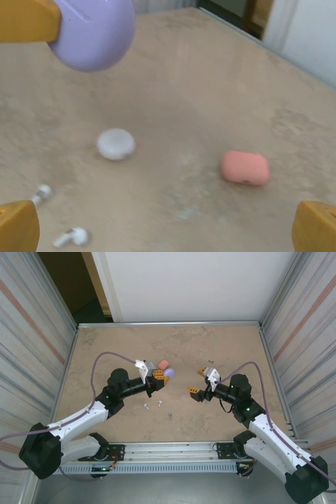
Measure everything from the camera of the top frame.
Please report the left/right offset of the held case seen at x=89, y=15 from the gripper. left 3.3 centimeters
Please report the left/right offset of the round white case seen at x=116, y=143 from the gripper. left 6.6 centimeters
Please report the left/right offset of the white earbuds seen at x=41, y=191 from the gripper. left 14.1 centimeters
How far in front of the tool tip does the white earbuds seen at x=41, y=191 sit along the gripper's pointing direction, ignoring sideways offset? 20.1 centimeters
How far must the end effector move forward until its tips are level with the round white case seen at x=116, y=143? 27.4 centimeters
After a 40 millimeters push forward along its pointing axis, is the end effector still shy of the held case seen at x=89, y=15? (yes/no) yes
